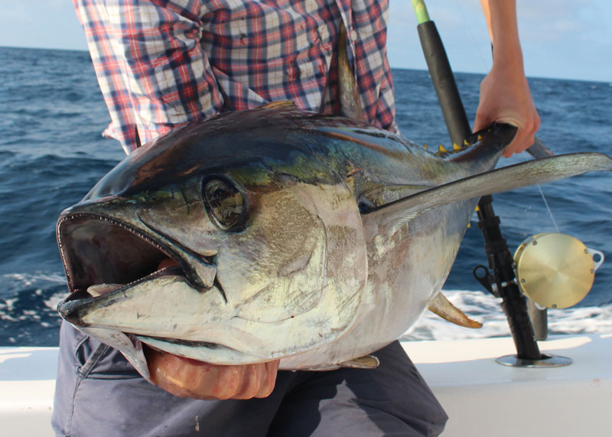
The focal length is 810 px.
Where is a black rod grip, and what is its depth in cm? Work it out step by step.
Position in the image: (444, 83)
Edges: (424, 23), (463, 141)
Span in the image = sqrt((463 - 424)**2 + (141 - 23)**2) = 124 px
Physical span ~ 19.6 cm
Depth = focal length * physical span / span in the image = 810 * 19.6 / 124 = 128.0 cm
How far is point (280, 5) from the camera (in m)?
0.984
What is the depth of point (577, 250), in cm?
123.7
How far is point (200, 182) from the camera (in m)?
0.628
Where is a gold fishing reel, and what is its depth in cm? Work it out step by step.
Position in the image: (556, 269)
Edges: (515, 265), (594, 273)
Span in the image = sqrt((594 - 515)**2 + (273 - 265)**2) = 79 px
Physical span ~ 12.1 cm
Depth = focal length * physical span / span in the image = 810 * 12.1 / 79 = 124.1 cm
